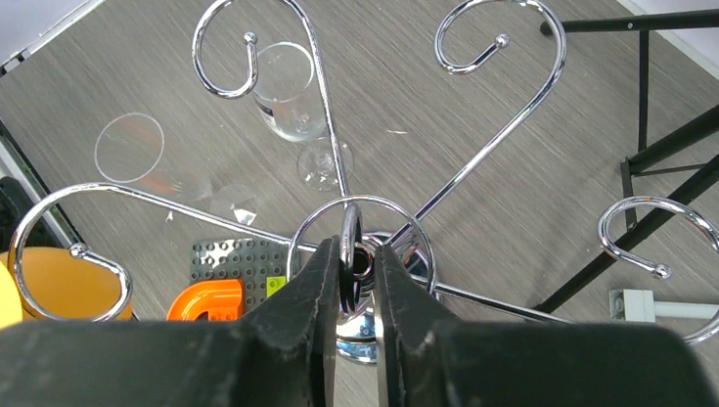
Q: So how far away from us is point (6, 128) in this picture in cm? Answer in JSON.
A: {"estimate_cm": 56.9}
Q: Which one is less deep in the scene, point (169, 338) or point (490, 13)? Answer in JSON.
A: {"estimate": "point (169, 338)"}
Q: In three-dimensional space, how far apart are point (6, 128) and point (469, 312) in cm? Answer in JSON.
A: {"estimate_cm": 64.2}
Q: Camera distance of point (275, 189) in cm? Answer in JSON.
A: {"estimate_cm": 51.1}
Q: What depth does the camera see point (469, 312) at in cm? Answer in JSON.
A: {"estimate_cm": 46.1}
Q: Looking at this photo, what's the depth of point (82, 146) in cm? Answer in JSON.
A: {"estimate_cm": 54.7}
